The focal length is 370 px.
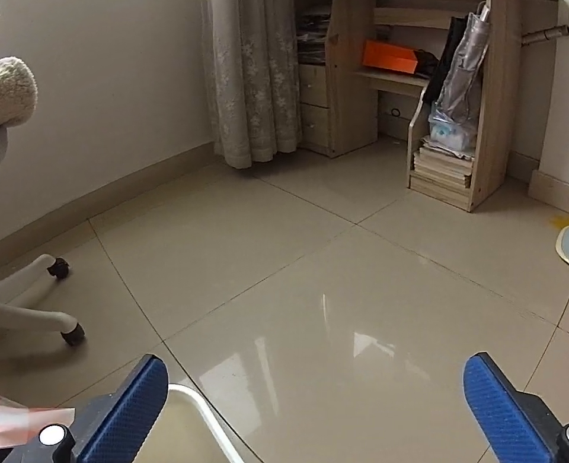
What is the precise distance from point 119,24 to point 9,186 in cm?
67.6

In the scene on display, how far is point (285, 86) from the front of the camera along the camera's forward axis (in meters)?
1.257

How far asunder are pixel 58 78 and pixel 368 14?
3.807 ft

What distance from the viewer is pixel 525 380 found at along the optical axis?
1.703 ft

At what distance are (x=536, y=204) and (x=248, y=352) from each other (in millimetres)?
1020

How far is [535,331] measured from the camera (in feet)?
1.981

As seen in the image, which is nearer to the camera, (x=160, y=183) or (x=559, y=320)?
(x=559, y=320)

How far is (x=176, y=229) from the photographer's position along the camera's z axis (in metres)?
1.088

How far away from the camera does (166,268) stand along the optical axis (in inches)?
36.70

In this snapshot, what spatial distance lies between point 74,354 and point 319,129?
1138 mm

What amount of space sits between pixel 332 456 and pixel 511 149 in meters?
1.176

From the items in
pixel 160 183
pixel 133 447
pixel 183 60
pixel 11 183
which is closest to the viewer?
pixel 133 447

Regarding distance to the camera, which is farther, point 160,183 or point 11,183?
point 160,183

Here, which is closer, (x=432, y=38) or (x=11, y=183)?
(x=11, y=183)

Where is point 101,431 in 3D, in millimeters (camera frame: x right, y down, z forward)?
(-44, 45, 69)

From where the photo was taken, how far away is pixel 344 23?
118.7 cm

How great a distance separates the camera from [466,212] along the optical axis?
3.300ft

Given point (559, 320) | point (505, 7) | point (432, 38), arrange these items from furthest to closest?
point (432, 38) → point (505, 7) → point (559, 320)

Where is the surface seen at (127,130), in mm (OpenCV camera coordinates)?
(-586, -377, 1240)

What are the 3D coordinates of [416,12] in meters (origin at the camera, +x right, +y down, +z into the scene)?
(0.461, -0.813, 1.105)

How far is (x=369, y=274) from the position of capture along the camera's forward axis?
2.714 ft

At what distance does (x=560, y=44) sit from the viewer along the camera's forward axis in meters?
0.753

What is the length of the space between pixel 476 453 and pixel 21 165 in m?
1.470
